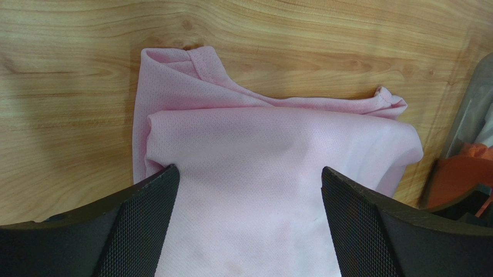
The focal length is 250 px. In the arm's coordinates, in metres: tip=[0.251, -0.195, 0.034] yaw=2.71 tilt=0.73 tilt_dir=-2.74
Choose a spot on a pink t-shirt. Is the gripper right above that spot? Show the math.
Pink t-shirt: pixel (272, 144)
Spot straight below the gripper: (232, 159)
Error right in the picture ≈ 0.032 m
Error up in the picture ≈ 0.006 m
Picture right, in the arm's axes = (cos(yaw), sin(yaw)) = (cos(2.71), sin(2.71)) = (-0.908, 0.418)
Picture up, in the arm's axes = (-sin(yaw), cos(yaw)) = (-0.418, -0.908)
Move = error right × picture right + error up × picture up = 0.032 × (-0.908, 0.418) + 0.006 × (-0.418, -0.908) = (-0.032, 0.008) m
New position = tip + move = (0.251, -0.195) + (-0.032, 0.008) = (0.219, -0.187) m
Length of the move = √((-0.032)² + 0.008²) = 0.033 m
Lined up (within 0.02 m)? 0.033 ≥ 0.02, so no
